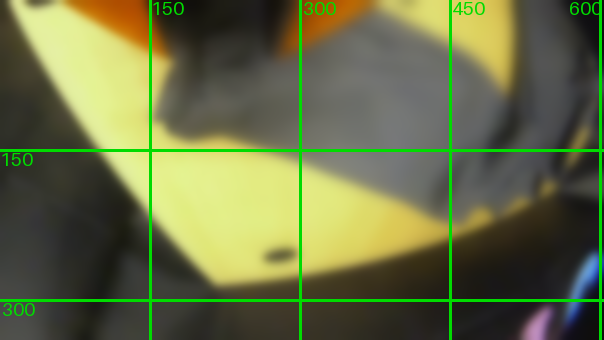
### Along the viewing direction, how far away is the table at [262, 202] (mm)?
262 mm

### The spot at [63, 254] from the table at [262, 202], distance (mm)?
349 mm

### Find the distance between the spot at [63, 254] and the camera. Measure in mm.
278 mm

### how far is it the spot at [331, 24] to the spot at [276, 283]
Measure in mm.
506 mm

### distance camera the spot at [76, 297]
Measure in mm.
270 mm

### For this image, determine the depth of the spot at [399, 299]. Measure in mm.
431 mm

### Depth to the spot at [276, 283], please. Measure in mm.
484 mm

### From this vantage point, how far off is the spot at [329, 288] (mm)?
469 mm

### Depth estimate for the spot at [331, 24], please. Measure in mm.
97 mm

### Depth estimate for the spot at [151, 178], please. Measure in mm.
198 mm

